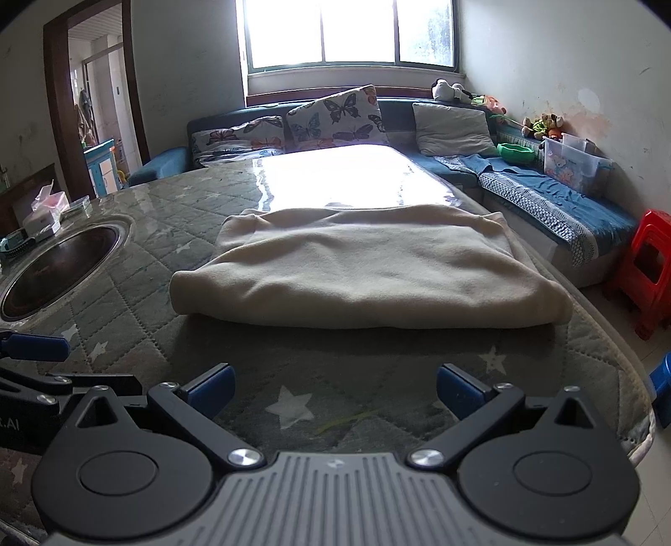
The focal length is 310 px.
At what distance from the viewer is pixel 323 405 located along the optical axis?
159mm

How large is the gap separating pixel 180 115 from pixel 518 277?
7.595ft

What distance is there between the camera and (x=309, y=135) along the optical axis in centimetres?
179.1

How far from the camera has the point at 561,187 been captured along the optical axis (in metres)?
1.326

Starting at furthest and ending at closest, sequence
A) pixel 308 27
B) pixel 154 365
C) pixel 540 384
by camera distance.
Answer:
pixel 308 27, pixel 154 365, pixel 540 384

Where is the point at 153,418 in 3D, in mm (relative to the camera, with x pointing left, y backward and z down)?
(54, -75, 37)

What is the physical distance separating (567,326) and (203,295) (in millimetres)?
266

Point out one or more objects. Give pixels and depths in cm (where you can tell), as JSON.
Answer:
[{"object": "red stool", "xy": [650, 269]}, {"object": "folded cream garment", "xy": [369, 277], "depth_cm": 21.5}]

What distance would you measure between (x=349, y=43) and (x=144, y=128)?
1927 mm

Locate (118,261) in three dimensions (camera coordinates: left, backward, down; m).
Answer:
(0.258, -0.303, -0.038)

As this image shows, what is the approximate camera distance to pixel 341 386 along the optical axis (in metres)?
0.169

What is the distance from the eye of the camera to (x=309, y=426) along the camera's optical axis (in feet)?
0.488

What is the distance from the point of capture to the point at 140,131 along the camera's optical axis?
171.1cm

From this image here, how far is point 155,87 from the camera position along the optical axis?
5.094 ft

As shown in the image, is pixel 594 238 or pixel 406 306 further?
pixel 594 238

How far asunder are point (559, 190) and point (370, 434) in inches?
69.52

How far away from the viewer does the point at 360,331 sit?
20.2 cm

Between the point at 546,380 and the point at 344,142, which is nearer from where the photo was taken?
the point at 546,380
